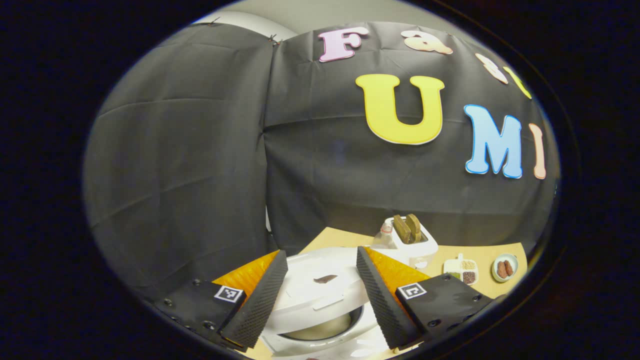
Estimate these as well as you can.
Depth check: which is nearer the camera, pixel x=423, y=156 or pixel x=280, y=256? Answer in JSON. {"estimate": "pixel x=280, y=256"}
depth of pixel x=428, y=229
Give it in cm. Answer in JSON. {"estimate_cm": 54.6}
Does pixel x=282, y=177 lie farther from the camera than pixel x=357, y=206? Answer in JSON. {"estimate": true}
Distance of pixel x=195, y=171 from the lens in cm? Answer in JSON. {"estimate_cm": 51.0}
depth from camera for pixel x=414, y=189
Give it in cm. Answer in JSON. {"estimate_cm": 54.6}
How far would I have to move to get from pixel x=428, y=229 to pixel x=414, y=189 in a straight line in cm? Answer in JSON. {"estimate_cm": 22.3}
